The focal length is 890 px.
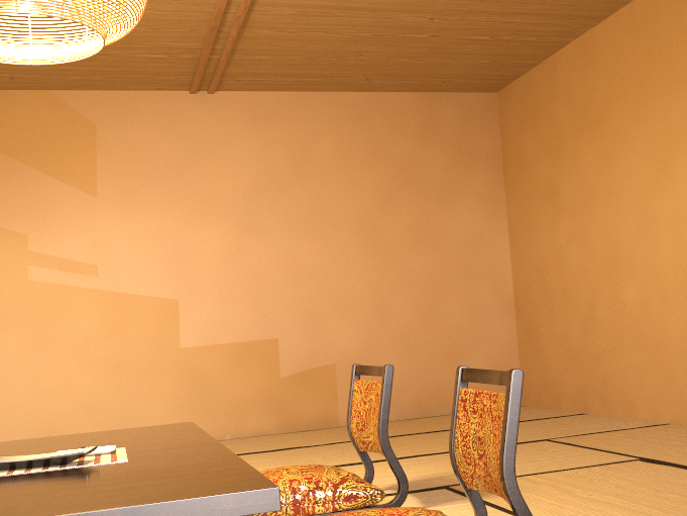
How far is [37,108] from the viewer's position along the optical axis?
20.6 feet

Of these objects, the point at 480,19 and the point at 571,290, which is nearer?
the point at 480,19

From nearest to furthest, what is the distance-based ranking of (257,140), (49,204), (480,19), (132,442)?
1. (132,442)
2. (480,19)
3. (49,204)
4. (257,140)

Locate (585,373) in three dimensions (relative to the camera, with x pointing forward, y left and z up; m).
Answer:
(6.00, -1.65, -0.78)

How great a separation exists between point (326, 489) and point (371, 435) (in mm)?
373

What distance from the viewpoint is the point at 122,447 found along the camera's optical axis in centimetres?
292

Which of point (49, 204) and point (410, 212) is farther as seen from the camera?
point (410, 212)

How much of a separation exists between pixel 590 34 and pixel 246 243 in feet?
9.02

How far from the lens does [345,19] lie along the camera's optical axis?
17.5ft

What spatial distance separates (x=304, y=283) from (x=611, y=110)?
2.48 m

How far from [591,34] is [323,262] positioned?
2438 millimetres

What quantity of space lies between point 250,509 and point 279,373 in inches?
184

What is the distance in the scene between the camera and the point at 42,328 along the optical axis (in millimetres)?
6129

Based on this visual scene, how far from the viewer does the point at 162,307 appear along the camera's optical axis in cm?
634

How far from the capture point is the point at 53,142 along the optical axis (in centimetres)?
628

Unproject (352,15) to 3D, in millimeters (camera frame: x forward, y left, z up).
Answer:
(5277, -56, 1388)

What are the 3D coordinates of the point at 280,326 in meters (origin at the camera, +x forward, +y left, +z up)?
(6.54, 0.46, -0.50)

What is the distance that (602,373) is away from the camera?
5.78m

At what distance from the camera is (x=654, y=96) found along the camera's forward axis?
5.15m

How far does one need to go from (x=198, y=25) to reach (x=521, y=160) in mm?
2726

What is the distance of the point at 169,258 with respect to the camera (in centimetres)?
639

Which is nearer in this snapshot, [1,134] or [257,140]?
[1,134]

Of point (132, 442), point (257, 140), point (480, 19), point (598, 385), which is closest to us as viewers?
point (132, 442)
